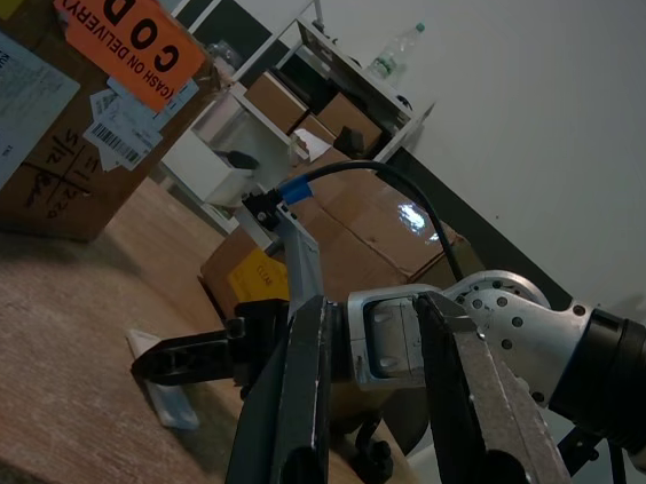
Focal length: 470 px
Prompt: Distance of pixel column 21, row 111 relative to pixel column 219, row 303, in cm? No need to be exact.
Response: Roughly 27 cm.

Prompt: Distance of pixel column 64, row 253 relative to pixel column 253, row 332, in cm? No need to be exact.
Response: Roughly 17 cm.

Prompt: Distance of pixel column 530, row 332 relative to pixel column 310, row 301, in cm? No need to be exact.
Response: Roughly 17 cm.

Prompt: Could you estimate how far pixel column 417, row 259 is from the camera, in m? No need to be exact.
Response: 0.40 m.

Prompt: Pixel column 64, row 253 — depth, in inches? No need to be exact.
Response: The camera is 13 in from pixel column 64, row 253.

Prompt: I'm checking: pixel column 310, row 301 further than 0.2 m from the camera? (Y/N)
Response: N

